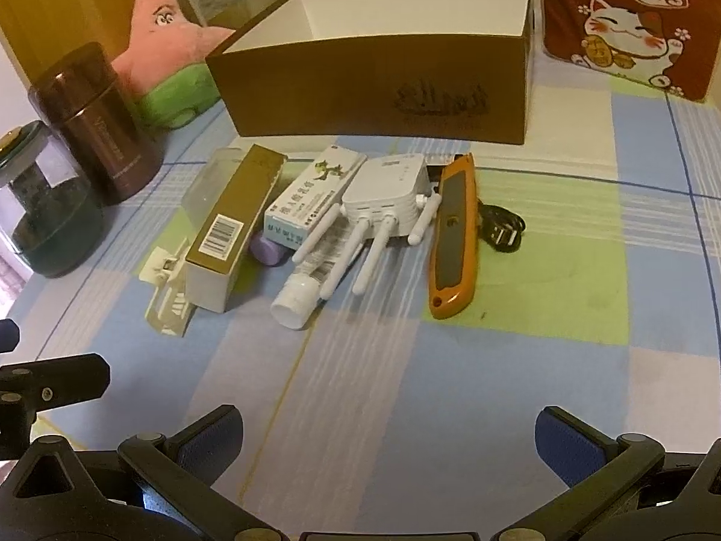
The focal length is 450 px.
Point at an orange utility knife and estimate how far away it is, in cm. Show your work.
Pixel: (454, 240)
Edges: (433, 236), (478, 237)
Apparent size = √((478 - 433)² + (237 - 236)²) = 45 px
True size ≈ 3.3 cm
Distance from the camera = focal length · true size / apparent size = 450 · 3.3 / 45 = 33.0 cm
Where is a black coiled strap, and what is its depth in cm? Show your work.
Pixel: (502, 232)
Edges: (480, 223), (522, 236)
Apparent size = √((522 - 480)² + (236 - 223)²) = 44 px
True size ≈ 3.4 cm
Distance from the camera = focal length · true size / apparent size = 450 · 3.4 / 44 = 34.8 cm
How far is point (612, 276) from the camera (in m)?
0.310
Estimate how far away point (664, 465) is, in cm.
7.8
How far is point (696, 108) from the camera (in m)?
0.417
